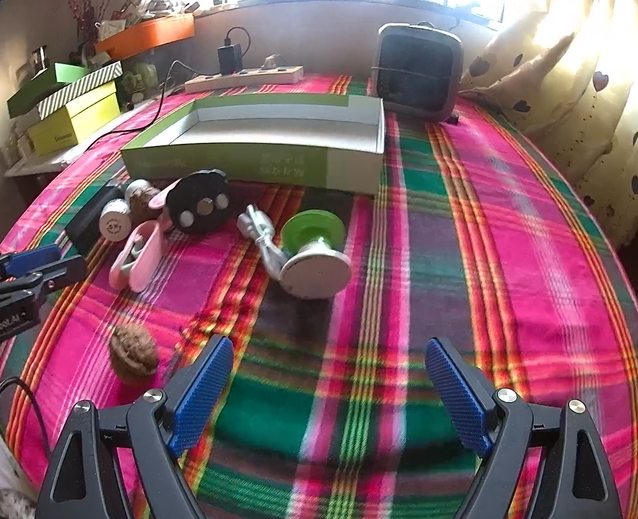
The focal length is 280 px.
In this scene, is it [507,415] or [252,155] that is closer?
[507,415]

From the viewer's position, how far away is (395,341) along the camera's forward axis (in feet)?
0.41

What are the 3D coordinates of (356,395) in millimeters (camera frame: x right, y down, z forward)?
(16, 58, 108)

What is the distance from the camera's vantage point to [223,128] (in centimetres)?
29.2

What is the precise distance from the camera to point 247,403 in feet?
0.34

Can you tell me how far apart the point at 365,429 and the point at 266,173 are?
0.18 meters

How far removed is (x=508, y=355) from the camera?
11.5 cm

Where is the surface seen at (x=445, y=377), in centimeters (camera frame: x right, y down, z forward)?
(4.6, 4.3, 8.8)

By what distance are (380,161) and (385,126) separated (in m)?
0.15

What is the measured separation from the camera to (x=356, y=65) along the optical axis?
0.54 m

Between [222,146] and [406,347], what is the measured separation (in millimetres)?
183

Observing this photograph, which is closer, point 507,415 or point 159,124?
point 507,415

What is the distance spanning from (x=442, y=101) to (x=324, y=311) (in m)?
0.31

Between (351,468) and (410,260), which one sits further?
(410,260)

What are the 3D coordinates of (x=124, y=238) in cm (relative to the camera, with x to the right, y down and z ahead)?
(-14.6, -1.7, 17.0)

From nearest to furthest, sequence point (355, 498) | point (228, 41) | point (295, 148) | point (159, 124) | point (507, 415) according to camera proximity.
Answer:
point (507, 415)
point (355, 498)
point (295, 148)
point (159, 124)
point (228, 41)

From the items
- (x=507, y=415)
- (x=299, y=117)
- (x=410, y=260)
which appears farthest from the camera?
(x=299, y=117)

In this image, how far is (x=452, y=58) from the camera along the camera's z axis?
243mm

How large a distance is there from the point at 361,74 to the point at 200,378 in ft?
2.24

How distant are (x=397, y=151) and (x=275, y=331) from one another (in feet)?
0.70

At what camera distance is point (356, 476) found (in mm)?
83

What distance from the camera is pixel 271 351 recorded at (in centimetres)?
12.2

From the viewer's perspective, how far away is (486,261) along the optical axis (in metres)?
0.16
